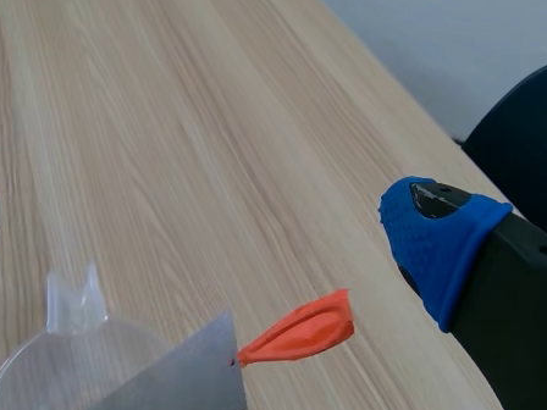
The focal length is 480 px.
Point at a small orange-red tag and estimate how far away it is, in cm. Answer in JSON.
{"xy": [300, 333], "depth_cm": 17.5}
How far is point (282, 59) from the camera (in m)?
0.548
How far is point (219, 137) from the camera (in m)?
0.456
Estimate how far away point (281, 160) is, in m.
0.445
